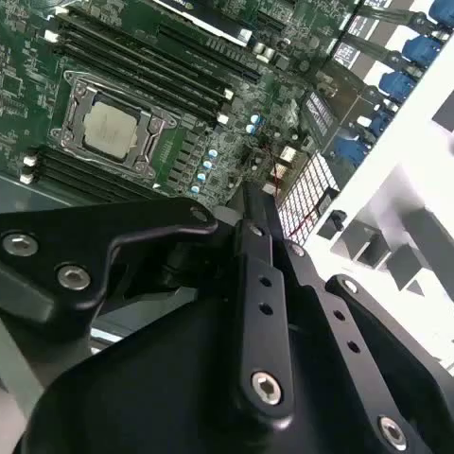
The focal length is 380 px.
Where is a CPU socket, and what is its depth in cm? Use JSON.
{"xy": [113, 127], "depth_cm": 33.3}
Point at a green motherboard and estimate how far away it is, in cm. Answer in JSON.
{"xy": [88, 99], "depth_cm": 32.3}
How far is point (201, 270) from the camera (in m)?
0.12
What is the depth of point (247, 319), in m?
0.08
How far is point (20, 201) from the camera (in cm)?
35.2
